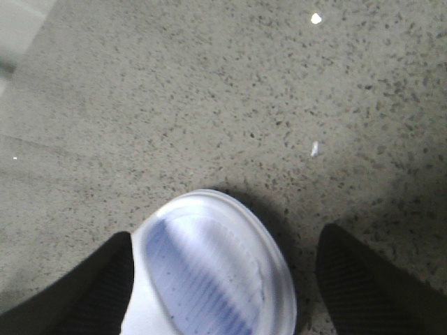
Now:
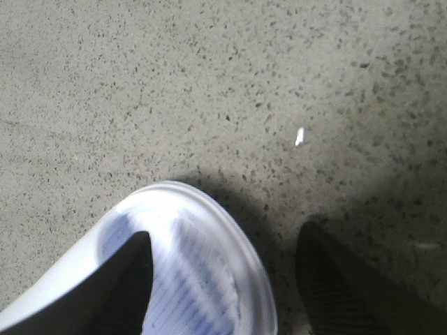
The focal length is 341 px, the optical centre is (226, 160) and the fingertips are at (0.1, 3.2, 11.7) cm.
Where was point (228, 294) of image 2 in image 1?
[254, 283]
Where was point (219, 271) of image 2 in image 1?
[246, 263]
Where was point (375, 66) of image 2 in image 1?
[377, 87]
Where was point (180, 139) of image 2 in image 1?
[210, 155]
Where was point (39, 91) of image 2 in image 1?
[85, 118]
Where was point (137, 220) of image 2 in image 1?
[174, 224]
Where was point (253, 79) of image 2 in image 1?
[273, 102]
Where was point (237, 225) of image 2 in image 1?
[263, 225]
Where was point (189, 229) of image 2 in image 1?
[219, 228]
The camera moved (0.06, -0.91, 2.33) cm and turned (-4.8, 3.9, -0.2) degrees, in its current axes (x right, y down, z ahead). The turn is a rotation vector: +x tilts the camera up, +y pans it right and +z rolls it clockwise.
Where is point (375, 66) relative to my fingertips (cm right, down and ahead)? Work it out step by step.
Match in image 1: (377, 87)
Lens distortion: small
Corrected for the turn = (377, 87) rotated by (4.8, -3.9, 0.2) degrees = (353, 59)
Parallax in x = 353 − 375 = -22 px
Pixels from centre = 353 − 226 = 127 px
Depth = (focal length × move right − pixels from centre × move ahead) / parallax = (341 × 0.06 − 127 × 2.33) / (-22) = (20.46 − 295.91) / (-22) = -275.45 / (-22) = 12.5 cm
Right of the camera = (x − centre x) × depth / focal length = (375 − 226) × 12.5 / 341 = 5.5 cm
Down from the camera = (y − centre y) × depth / focal length = (66 − 160) × 12.5 / 341 = -3.4 cm
Offset = (right, down, depth) − fingertips = (5.5, -3.4, 12.5) − (0.1, 3.2, 11.7) = (5.4, -6.6, 0.8) cm
Between the fingers? no
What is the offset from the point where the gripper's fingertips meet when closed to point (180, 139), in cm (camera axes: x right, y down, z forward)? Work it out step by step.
Match in image 1: (210, 155)
Lens distortion: small
Corrected for the turn = (210, 155) rotated by (4.8, -3.9, 0.2) degrees = (187, 126)
Parallax in y = 126 − 139 = -13 px
Pixels from centre = 126 − 160 = -34 px
Depth = (focal length × move down − pixels from centre × move ahead) / parallax = (341 × (-0.91) − (-34) × 2.33) / (-13) = (-310.31 − (-79.22)) / (-13) = -231.09 / (-13) = 17.8 cm
Right of the camera = (x − centre x) × depth / focal length = (180 − 226) × 17.8 / 341 = -2.4 cm
Down from the camera = (y − centre y) × depth / focal length = (139 − 160) × 17.8 / 341 = -1.1 cm
Offset = (right, down, depth) − fingertips = (-2.4, -1.1, 17.8) − (0.1, 3.2, 11.7) = (-2.5, -4.3, 6.1) cm
Between the fingers? no
